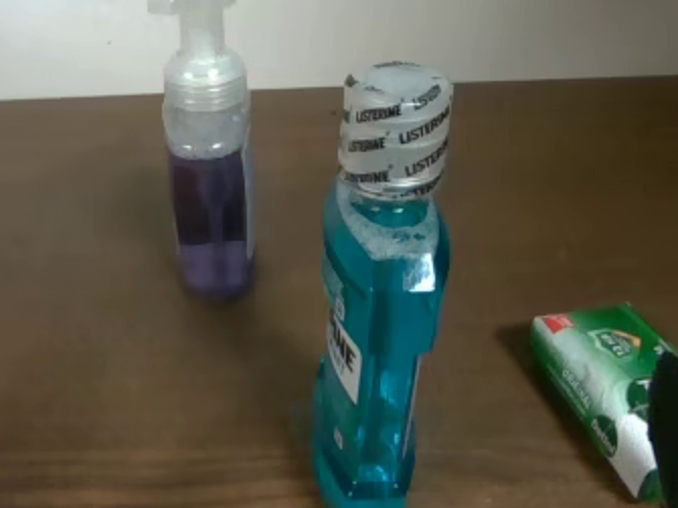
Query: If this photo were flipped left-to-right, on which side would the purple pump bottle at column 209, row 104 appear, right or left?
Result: Right.
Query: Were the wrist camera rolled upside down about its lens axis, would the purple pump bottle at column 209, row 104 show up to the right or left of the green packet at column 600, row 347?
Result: Right.
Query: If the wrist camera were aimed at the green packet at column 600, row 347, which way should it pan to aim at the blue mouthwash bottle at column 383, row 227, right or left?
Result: Left.
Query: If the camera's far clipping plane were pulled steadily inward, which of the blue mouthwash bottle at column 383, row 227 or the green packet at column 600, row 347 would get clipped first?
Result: The green packet.
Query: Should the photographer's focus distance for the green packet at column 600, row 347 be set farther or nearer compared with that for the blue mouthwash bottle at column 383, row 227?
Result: Farther.
